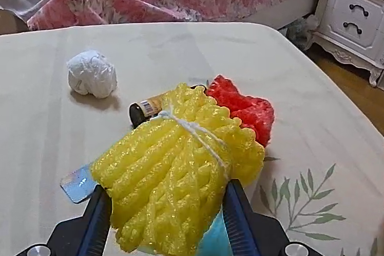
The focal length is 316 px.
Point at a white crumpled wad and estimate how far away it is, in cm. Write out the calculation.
Location: (92, 74)
Endpoints: (91, 49), (93, 95)
Size in pixels = √((93 − 91)² + (95 − 49)²) = 46 px
Actual size ≈ 4.2 cm
Distance from the camera = focal length × actual size / size in pixels = 316 × 4.2 / 46 = 28.9 cm
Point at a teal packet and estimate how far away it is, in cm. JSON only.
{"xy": [214, 248], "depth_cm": 17.7}
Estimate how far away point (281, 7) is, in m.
1.310
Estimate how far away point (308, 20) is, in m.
1.593
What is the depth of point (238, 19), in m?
1.052
